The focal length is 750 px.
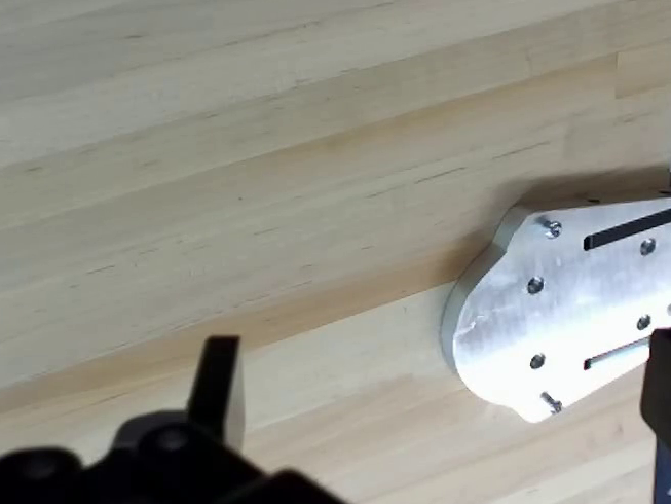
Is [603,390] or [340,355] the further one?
[603,390]

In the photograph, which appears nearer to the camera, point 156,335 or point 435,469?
point 156,335

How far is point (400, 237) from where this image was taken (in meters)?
0.518

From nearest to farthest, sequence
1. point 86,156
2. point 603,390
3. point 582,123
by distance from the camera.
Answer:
point 86,156 → point 582,123 → point 603,390

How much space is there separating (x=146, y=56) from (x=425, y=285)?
0.814 ft

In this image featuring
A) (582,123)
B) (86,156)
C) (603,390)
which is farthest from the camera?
(603,390)

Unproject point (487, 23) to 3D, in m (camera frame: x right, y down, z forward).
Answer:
(0.092, -0.140, 0.473)

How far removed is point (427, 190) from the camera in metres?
0.511

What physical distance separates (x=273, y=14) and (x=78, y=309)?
0.681ft

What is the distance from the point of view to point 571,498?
67.9cm

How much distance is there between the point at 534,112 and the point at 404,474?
0.295m

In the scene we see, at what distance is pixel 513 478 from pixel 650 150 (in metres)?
0.290

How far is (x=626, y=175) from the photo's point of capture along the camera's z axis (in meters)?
0.556

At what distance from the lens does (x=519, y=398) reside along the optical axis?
574 millimetres

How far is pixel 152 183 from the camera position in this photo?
43.6cm

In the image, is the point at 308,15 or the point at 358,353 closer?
the point at 308,15

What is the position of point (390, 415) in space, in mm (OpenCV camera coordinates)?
(42, 124, 572)

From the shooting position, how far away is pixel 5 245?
418 mm

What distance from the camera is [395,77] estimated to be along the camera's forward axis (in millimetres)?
469

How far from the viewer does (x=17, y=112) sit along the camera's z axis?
15.48 inches

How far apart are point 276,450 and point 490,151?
26.1 cm

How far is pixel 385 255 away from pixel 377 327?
0.183ft

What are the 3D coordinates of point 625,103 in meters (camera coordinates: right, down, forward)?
(0.197, -0.101, 0.531)
